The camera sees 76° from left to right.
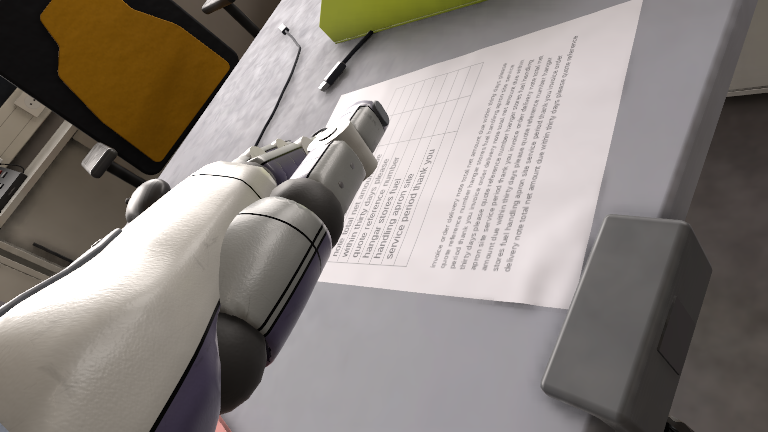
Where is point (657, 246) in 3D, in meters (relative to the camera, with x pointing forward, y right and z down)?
(0.207, 0.116, 0.013)

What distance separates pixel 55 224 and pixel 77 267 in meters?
1.84

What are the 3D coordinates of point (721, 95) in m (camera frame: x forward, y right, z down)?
(0.251, 0.173, -0.062)

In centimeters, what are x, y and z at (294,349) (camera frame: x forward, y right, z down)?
(34.1, -6.2, 9.3)

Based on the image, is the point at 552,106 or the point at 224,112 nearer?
the point at 552,106

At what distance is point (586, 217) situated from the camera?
245 millimetres

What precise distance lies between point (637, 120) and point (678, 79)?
0.03 meters

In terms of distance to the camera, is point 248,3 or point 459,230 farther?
point 248,3

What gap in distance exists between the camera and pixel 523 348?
9.07 inches

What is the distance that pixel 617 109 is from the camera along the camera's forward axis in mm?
270

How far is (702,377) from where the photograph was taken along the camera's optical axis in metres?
0.82

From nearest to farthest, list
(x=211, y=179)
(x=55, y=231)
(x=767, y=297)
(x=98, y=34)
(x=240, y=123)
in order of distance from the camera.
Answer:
(x=211, y=179)
(x=240, y=123)
(x=767, y=297)
(x=98, y=34)
(x=55, y=231)

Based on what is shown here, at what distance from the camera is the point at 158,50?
1.51 metres

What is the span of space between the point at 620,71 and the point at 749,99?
99.6cm

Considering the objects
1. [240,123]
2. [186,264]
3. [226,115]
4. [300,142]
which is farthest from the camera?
[226,115]

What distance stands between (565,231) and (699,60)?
113 mm

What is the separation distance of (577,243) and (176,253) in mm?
199

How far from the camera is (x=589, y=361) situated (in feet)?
0.66

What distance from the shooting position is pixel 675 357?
20.5 centimetres

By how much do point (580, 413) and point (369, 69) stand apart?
398 millimetres

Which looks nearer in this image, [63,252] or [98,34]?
[98,34]

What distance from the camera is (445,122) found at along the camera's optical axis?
0.37 meters

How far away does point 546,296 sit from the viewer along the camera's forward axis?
0.24 meters
